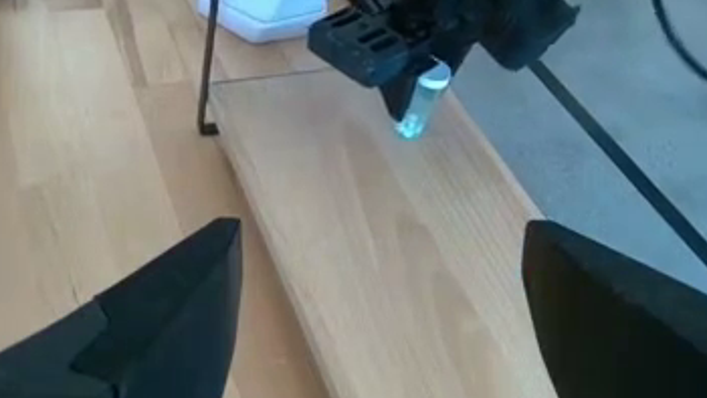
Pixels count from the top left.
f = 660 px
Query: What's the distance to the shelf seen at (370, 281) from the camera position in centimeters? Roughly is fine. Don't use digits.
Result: Forty centimetres
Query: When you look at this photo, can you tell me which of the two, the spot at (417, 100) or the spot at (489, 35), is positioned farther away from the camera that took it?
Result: The spot at (417, 100)
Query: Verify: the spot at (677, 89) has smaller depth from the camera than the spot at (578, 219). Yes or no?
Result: No
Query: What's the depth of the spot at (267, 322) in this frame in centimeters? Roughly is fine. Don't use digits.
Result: Forty-two centimetres
